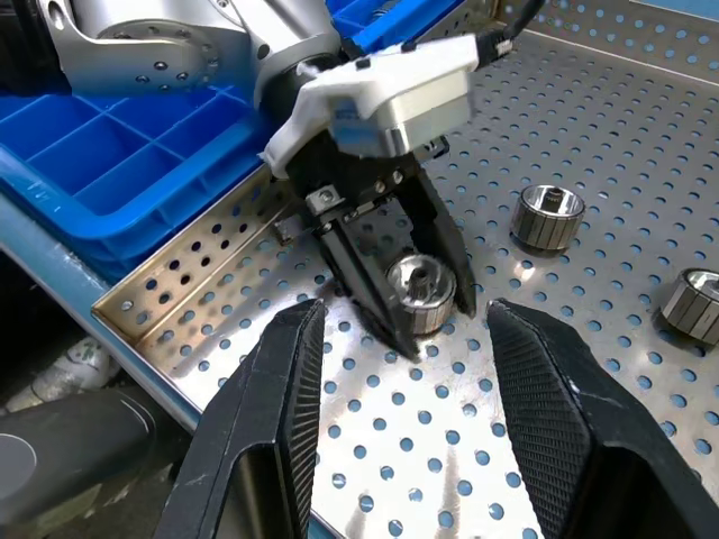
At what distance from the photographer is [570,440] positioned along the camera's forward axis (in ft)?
0.213

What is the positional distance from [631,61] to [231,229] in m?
0.327

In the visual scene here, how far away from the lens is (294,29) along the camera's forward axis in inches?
7.37

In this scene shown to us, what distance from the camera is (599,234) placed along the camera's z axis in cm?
25.2

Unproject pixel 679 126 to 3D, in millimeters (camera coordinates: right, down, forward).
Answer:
(219, -97, 297)

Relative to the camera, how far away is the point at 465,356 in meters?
0.216

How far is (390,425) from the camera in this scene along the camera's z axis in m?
0.201

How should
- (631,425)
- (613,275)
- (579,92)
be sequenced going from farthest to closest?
1. (579,92)
2. (613,275)
3. (631,425)

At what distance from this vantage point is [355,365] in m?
0.217

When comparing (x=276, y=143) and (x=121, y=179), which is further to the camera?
(x=121, y=179)

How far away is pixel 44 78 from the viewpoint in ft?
0.605

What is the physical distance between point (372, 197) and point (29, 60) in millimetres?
150

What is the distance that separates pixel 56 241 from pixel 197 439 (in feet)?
0.866

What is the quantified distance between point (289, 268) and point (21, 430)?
0.241 metres

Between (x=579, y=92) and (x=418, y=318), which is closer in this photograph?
(x=418, y=318)

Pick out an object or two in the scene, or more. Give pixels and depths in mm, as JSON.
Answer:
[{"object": "held roller", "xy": [417, 286], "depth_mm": 226}]

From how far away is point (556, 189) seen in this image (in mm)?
242

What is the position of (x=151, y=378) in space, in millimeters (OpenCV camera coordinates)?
(-100, 54, 217)
